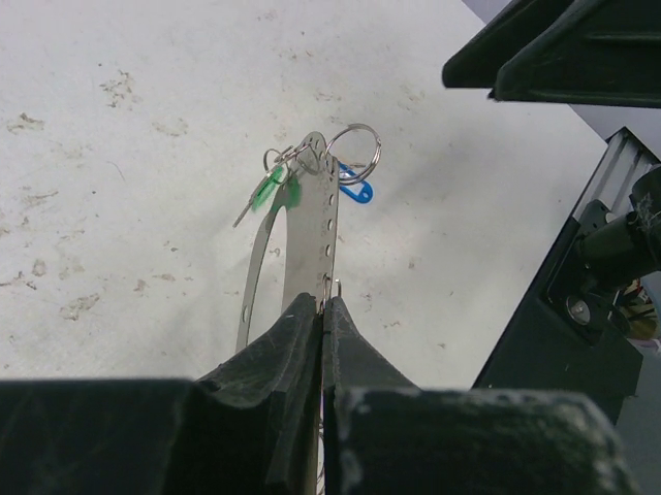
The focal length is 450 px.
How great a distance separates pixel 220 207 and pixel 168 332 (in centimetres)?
9.9

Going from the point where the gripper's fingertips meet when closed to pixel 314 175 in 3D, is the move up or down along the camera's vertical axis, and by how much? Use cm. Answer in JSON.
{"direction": "up", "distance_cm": 4.7}

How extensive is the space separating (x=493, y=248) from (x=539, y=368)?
117 mm

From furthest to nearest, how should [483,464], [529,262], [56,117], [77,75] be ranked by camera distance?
[529,262], [77,75], [56,117], [483,464]

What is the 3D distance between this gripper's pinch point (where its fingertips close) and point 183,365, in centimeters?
15.4

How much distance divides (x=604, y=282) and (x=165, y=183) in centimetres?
42.6

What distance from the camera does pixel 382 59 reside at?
0.492m

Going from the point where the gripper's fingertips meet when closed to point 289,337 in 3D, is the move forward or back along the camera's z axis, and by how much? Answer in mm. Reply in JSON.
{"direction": "back", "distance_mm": 48}

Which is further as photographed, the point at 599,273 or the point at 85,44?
the point at 599,273

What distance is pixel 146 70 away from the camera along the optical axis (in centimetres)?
35.4

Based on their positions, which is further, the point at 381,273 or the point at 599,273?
the point at 599,273

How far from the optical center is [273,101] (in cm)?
39.5

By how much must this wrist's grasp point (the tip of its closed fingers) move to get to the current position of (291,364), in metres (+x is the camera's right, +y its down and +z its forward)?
(-0.005, 0.004, -0.063)

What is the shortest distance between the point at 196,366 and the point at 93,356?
57mm

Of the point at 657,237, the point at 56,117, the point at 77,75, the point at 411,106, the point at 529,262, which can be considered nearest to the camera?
the point at 56,117

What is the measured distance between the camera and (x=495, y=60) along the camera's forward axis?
0.823 ft

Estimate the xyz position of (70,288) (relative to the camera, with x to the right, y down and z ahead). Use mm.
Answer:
(-151, 24, 261)

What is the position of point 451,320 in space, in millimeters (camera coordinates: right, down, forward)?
(100, 60, 366)

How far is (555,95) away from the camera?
176mm

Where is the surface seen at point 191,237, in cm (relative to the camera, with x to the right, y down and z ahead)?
(-9.4, -0.7, 30.6)

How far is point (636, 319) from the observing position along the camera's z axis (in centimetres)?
46.7

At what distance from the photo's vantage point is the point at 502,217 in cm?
45.4

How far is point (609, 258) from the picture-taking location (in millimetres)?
434

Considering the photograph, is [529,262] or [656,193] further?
[529,262]

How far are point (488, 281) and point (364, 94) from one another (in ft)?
0.722

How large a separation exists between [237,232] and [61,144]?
128 millimetres

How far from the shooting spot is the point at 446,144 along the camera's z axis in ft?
1.540
